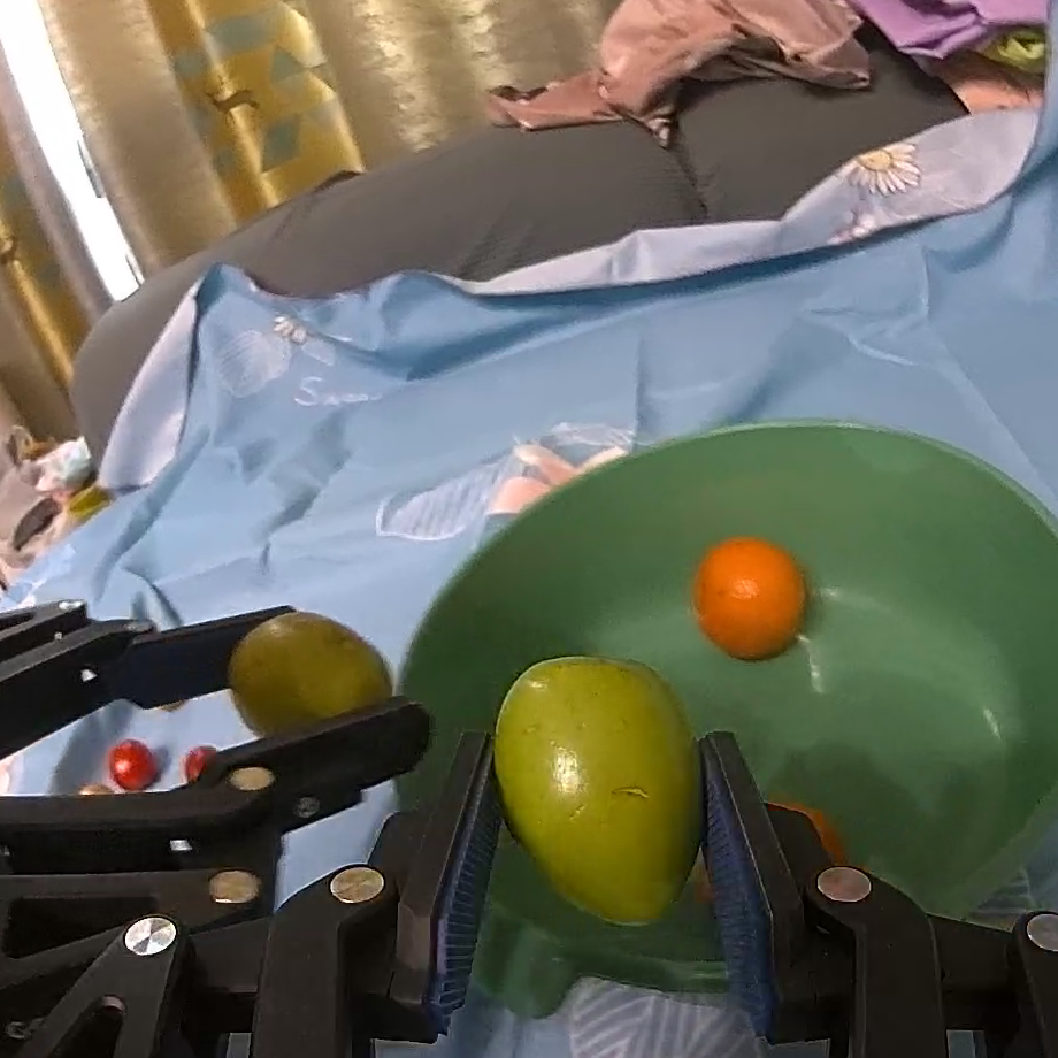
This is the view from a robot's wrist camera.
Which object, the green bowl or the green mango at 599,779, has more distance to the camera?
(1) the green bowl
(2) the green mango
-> (1) the green bowl
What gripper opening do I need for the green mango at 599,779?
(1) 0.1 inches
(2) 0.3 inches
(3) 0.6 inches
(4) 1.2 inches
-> (4) 1.2 inches
